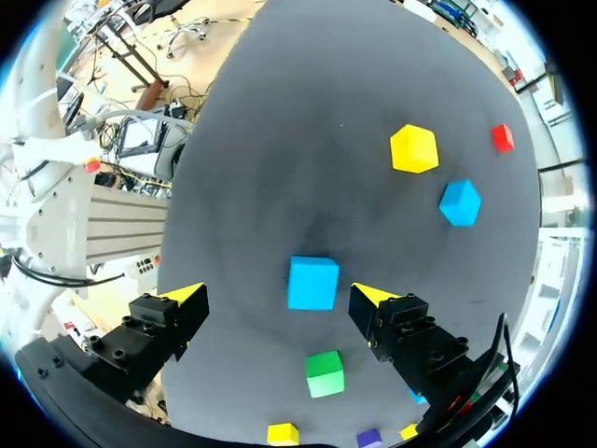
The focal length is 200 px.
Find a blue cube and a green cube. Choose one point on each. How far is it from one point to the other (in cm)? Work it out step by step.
Blue cube: pixel (313, 281), depth ≈ 11.4 cm
Green cube: pixel (324, 373), depth ≈ 11.4 cm
Offset across the image ≈ 8.2 cm
Depth offset = 11.4 - 11.4 = 0.0 cm
Total distance = sqrt(offset across the image^2 + depth offset^2) = sqrt(8.2^2 + 0.0^2) = 8.2 cm
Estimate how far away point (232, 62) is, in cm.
14.8
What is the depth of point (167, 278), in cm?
14.6
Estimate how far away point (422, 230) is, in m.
0.14
